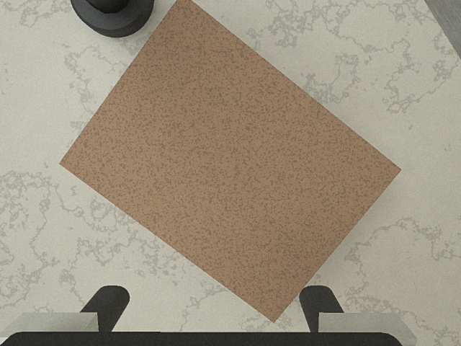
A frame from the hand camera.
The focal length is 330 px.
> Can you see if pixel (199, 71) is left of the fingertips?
yes
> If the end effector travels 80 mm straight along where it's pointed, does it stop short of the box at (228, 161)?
yes
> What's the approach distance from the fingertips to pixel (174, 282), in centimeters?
about 26.1 cm
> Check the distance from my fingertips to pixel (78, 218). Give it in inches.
about 12.7 in
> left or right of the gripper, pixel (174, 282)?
left
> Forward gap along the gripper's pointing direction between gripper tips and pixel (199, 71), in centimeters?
about 18.1 cm
